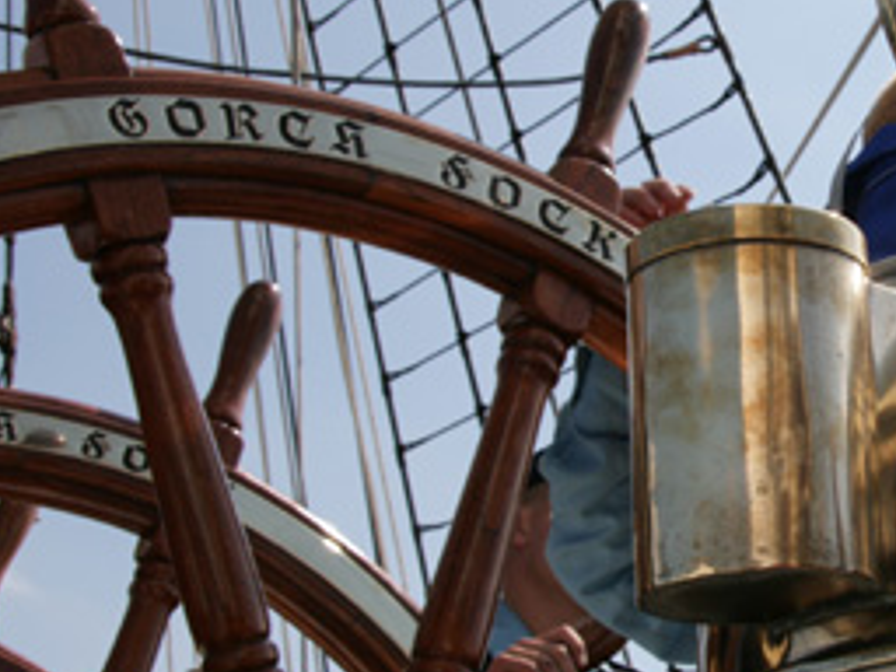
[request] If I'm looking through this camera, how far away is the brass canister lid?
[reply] 163 cm
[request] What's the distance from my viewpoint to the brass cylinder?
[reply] 160 cm
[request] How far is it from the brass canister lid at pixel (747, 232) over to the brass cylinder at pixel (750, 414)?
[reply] 10 cm
